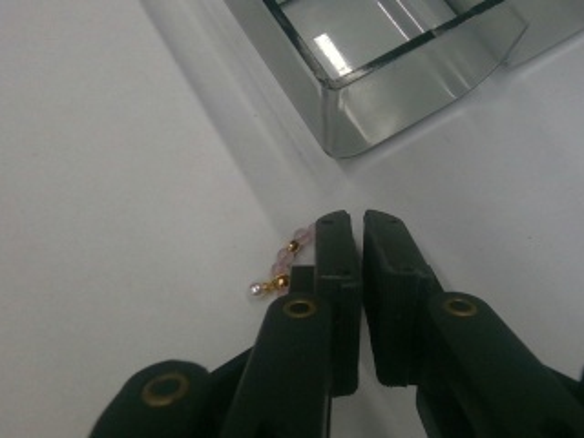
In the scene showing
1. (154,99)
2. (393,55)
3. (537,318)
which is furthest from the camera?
(154,99)

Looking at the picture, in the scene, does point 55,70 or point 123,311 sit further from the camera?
point 55,70

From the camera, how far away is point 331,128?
3.63 inches

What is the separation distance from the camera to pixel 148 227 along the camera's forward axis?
0.12m

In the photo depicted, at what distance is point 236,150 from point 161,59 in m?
0.04

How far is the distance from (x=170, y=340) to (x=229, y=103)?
2.91 inches

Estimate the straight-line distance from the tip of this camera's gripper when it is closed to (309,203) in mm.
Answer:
16

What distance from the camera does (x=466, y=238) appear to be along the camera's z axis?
11.2 centimetres

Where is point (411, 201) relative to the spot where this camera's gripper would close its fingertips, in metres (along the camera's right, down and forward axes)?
(0.021, -0.012, 0.005)

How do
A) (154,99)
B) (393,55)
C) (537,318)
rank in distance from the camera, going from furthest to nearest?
(154,99)
(537,318)
(393,55)

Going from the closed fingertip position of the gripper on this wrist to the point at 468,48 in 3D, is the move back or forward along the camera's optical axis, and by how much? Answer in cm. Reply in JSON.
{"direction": "back", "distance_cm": 2.1}

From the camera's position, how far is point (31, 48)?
0.454 ft

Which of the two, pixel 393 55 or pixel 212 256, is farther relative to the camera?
pixel 212 256

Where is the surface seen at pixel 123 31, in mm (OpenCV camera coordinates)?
(-58, -64, 139)

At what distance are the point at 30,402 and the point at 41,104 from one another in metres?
0.09

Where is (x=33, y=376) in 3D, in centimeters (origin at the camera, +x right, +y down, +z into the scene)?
(-6.8, 4.2, 10.8)

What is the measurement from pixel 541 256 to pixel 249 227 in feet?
0.28

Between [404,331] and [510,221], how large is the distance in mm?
68

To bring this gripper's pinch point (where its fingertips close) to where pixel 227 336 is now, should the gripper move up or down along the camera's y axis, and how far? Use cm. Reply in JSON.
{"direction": "down", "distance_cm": 2.5}

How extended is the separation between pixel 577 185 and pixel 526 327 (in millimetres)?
47

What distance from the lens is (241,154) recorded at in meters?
0.12

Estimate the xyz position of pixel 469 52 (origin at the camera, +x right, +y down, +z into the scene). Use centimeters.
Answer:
(4.3, -4.1, 9.3)

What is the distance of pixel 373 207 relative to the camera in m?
0.12

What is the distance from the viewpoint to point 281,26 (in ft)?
0.26

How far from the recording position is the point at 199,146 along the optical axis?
0.410ft

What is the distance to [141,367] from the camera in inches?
4.24
